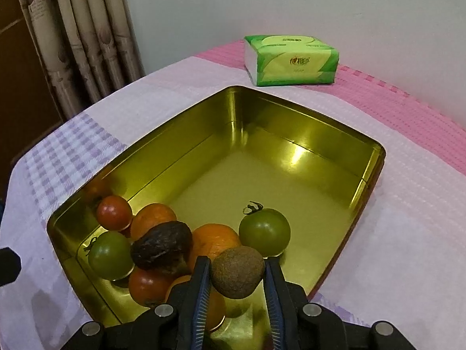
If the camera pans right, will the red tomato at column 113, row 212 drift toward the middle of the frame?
No

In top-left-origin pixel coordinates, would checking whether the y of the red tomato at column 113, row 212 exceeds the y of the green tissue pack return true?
Yes

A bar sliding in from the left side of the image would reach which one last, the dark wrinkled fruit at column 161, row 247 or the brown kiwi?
The brown kiwi

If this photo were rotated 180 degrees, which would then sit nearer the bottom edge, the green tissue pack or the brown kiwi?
The green tissue pack

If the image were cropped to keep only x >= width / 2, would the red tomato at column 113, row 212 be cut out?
Yes

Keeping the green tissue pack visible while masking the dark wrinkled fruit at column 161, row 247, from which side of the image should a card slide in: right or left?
Left

